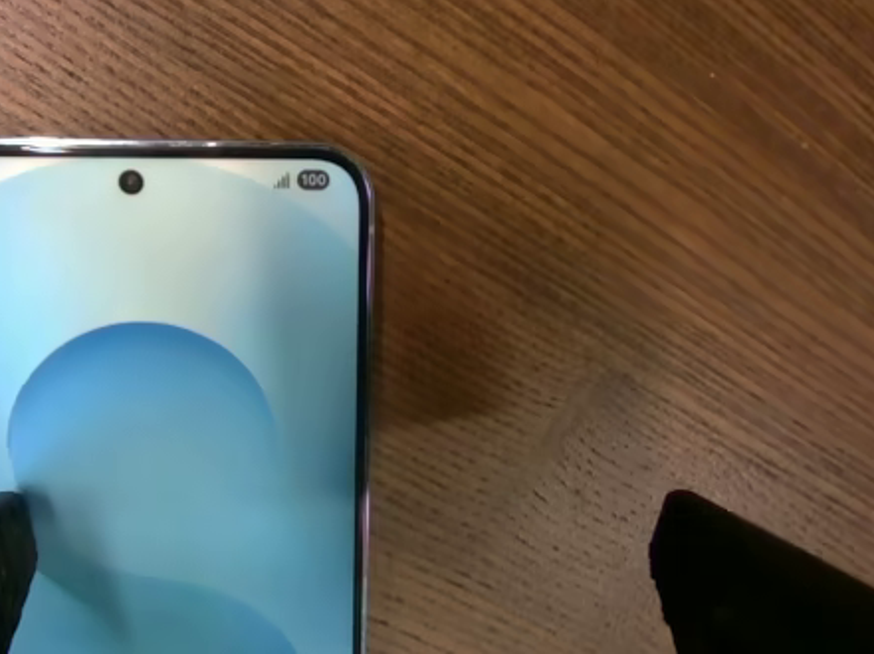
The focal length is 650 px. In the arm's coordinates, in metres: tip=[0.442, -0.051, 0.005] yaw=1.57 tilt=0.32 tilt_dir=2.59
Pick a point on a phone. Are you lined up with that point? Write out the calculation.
Phone: at (127, 397)
Where the gripper would land: (330, 492)
Gap right in the picture: about -0.031 m
Gap up in the picture: about 0.018 m
Picture right, in the arm's axes = (cos(yaw), sin(yaw)) = (cos(1.57), sin(1.57)) = (0.001, 1.000)
Picture up, in the arm's axes = (-sin(yaw), cos(yaw)) = (-1.000, 0.001)
Move = gap right * picture right + gap up * picture up = -0.031 * (0.001, 1.000) + 0.018 * (-1.000, 0.001) = (-0.018, -0.031) m
Goal = tip + move = (0.442, -0.051) + (-0.018, -0.031) = (0.424, -0.082) m
Length of the move = sqrt((-0.018)^2 + (-0.031)^2) = 0.036 m
Lined up (within 0.02 m)? 0.036 >= 0.02, so no
